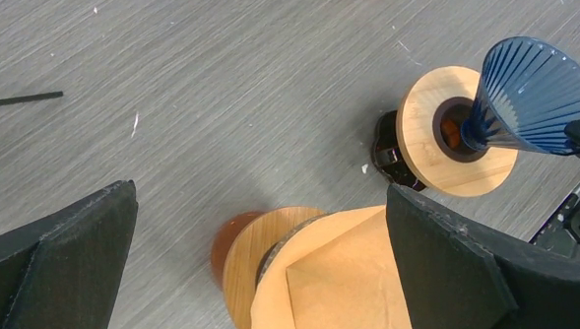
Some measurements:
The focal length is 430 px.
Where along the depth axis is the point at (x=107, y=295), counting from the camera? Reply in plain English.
Looking through the camera, the point at (x=107, y=295) is about 12.4 centimeters away.
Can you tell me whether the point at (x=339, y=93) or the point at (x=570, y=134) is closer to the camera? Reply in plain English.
Comparing the point at (x=339, y=93) with the point at (x=570, y=134), the nearer to the camera is the point at (x=570, y=134).
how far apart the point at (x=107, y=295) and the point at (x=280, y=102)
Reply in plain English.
The vector from the point at (x=107, y=295) to the point at (x=280, y=102) has a length of 34.3 centimeters.
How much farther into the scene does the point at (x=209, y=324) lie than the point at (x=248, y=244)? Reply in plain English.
The additional distance from the camera to the point at (x=209, y=324), beyond the point at (x=248, y=244), is 12.3 centimeters.
